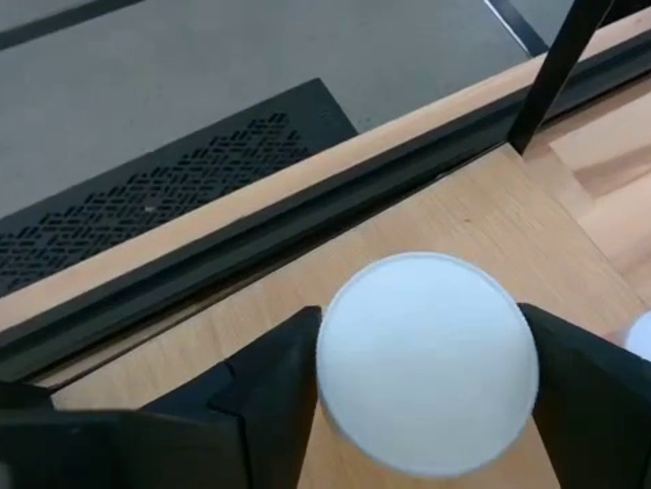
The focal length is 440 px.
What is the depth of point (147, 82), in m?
1.301
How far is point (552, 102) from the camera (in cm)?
16.4
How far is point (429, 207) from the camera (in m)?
0.177
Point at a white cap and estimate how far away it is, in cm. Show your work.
Pixel: (427, 353)
Endpoints: (318, 364), (537, 364)
Span in pixels = 537 - 318 = 219 px
Physical span ≈ 4.4 cm
Depth = focal length · physical span / span in pixels = 440 · 4.4 / 219 = 8.8 cm
